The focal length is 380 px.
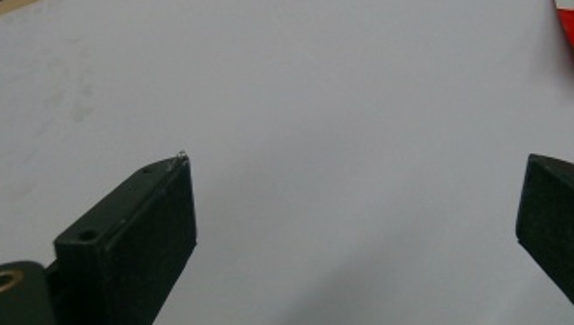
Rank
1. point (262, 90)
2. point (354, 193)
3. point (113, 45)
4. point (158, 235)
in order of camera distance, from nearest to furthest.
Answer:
point (158, 235) → point (354, 193) → point (262, 90) → point (113, 45)

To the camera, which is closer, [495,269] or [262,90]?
[495,269]

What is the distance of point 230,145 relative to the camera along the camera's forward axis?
0.205 m

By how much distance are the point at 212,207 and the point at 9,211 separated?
0.349ft

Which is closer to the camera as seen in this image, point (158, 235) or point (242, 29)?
point (158, 235)

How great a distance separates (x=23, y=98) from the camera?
261mm

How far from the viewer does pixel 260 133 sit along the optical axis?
0.679 feet

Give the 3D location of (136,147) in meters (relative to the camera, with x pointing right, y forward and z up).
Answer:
(-0.082, 0.216, 0.008)

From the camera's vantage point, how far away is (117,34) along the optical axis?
0.294 metres

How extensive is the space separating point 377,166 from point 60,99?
20.6 cm

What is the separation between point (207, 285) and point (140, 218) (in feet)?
0.312

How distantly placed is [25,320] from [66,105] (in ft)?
0.746

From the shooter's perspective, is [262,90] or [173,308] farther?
[262,90]

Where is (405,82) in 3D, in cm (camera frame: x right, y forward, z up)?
(6.7, 21.2, 4.6)

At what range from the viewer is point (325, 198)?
175mm

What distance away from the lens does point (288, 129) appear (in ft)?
0.673

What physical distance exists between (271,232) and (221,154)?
5.5 centimetres

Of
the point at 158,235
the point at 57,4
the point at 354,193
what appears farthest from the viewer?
the point at 57,4

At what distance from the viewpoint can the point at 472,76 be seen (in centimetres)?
20.7

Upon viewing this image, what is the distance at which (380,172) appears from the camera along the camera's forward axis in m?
0.178

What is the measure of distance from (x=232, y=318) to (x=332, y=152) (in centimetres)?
8.8

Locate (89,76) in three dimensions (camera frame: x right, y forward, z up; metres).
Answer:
(-0.132, 0.265, 0.058)

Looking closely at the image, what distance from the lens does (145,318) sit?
0.076 metres
